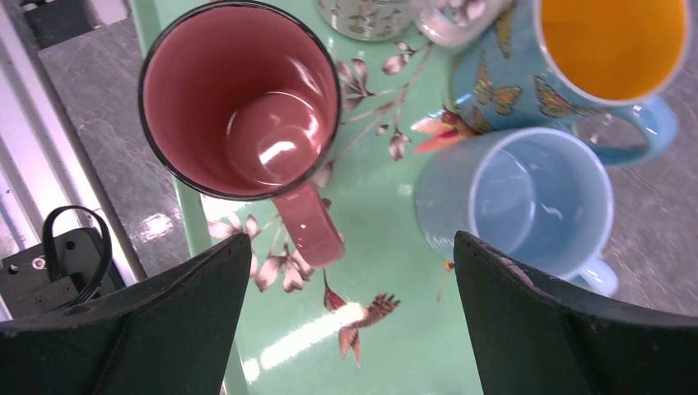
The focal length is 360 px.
[request] Viewing this photo on a small screen that starts at the top and scrolls down, which of the light blue cup @ x=514, y=185 or the pink cup @ x=239, y=90 comes into view first?
[reply] the pink cup
[request] Which edge of the light blue cup @ x=514, y=185, right or left as the camera sees it, should a person grab to hold it at the end farthest from the gripper?
[reply] right
[request] If this photo were flipped upside down, would the light blue cup @ x=514, y=185 appear below the pink cup @ x=239, y=90?
[reply] no
[request] Taking x to grow rightward, would the offset dx = x_centre - x_object for the pink cup @ x=239, y=90 be positive or negative?
[reply] positive
[request] Of two statements, 'the light blue cup @ x=514, y=185 is left of the centre' and 'the light blue cup @ x=514, y=185 is right of the centre', which is false, the second or the first?
[reply] the first
